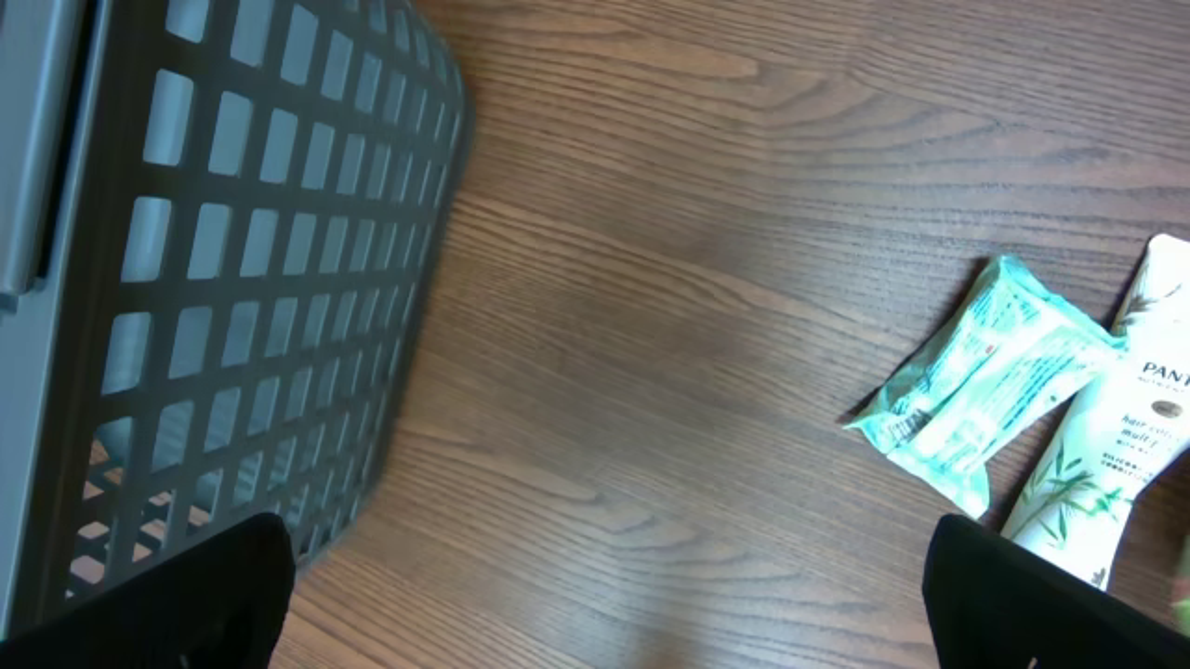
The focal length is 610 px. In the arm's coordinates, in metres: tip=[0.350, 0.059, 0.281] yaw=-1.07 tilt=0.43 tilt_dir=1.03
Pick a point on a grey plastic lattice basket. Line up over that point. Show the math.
Grey plastic lattice basket: pixel (263, 119)
Going straight down, the gripper lands at: (700, 354)
Error right in the picture ~ -0.136 m
Error up in the picture ~ 0.096 m
Picture right, in the arm's axes = (cos(yaw), sin(yaw)) = (cos(-1.07), sin(-1.07)) = (0.480, -0.877)
Picture up, in the arm's axes = (-sin(yaw), cos(yaw)) = (0.877, 0.480)
Move = error right * picture right + error up * picture up = -0.136 * (0.480, -0.877) + 0.096 * (0.877, 0.480) = (0.019, 0.165) m
New position = tip + move = (0.350, 0.059) + (0.019, 0.165) = (0.369, 0.224) m
Distance to move = sqrt(0.019**2 + 0.165**2) = 0.166 m
Already lined up (within 0.02 m)? 0.166 >= 0.02, so no
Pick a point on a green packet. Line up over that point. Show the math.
Green packet: pixel (1018, 352)
Going straight down, the gripper lands at: (700, 354)
Error right in the picture ~ 0.162 m
Error up in the picture ~ 0.011 m
Picture right, in the arm's axes = (cos(yaw), sin(yaw)) = (cos(-1.07), sin(-1.07)) = (0.480, -0.877)
Picture up, in the arm's axes = (-sin(yaw), cos(yaw)) = (0.877, 0.480)
Move = error right * picture right + error up * picture up = 0.162 * (0.480, -0.877) + 0.011 * (0.877, 0.480) = (0.087, -0.137) m
New position = tip + move = (0.350, 0.059) + (0.087, -0.137) = (0.437, -0.078) m
Distance to move = sqrt(0.087**2 + (-0.137)**2) = 0.162 m
Already lined up (within 0.02 m)? 0.162 >= 0.02, so no
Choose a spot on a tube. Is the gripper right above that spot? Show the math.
Tube: pixel (1122, 437)
Going straight down, the gripper lands at: (700, 354)
Error right in the picture ~ 0.207 m
Error up in the picture ~ -0.028 m
Picture right, in the arm's axes = (cos(yaw), sin(yaw)) = (cos(-1.07), sin(-1.07)) = (0.480, -0.877)
Picture up, in the arm's axes = (-sin(yaw), cos(yaw)) = (0.877, 0.480)
Move = error right * picture right + error up * picture up = 0.207 * (0.480, -0.877) + (-0.028) * (0.877, 0.480) = (0.075, -0.195) m
New position = tip + move = (0.350, 0.059) + (0.075, -0.195) = (0.425, -0.136) m
Distance to move = sqrt(0.075**2 + (-0.195)**2) = 0.209 m
Lined up (within 0.02 m)? 0.209 >= 0.02, so no
